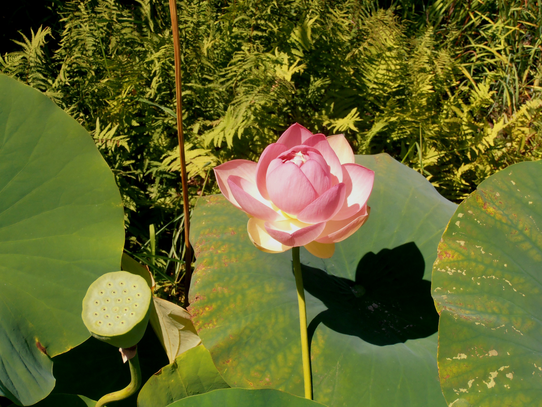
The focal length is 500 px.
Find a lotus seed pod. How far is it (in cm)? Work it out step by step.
Position in the image: (117, 308)
Opposite edges: (113, 345), (122, 271)
Size in pixels = √((122 − 113)² + (345 − 271)²) = 75 px
True size ≈ 8.5 cm
Distance = focal length × true size / size in pixels = 500 × 8.5 / 75 = 56.7 cm
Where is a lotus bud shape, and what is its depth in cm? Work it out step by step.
Position in the image: (300, 192)
Opposite edges: (220, 189), (369, 192)
Size in pixels = √((369 − 220)² + (192 − 189)²) = 149 px
True size ≈ 19.1 cm
Distance = focal length × true size / size in pixels = 500 × 19.1 / 149 = 64.1 cm
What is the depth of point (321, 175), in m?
0.609
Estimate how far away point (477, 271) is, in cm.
69.3
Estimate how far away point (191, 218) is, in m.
0.871
